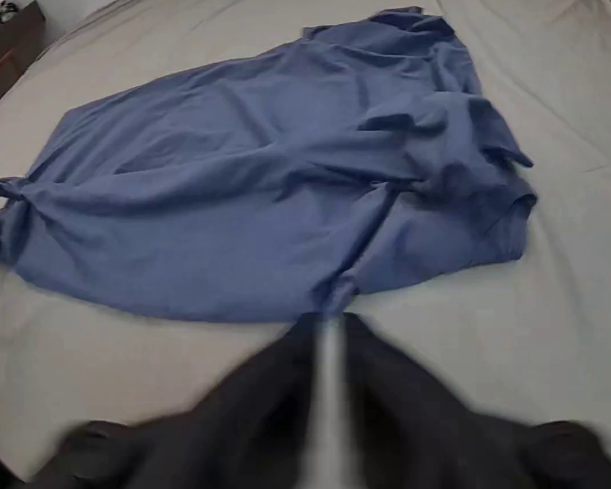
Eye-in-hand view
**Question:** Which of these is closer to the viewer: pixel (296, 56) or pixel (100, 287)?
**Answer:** Pixel (100, 287)

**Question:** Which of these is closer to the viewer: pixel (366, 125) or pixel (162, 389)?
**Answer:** Pixel (162, 389)

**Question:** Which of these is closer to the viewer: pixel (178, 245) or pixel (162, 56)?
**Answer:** Pixel (178, 245)

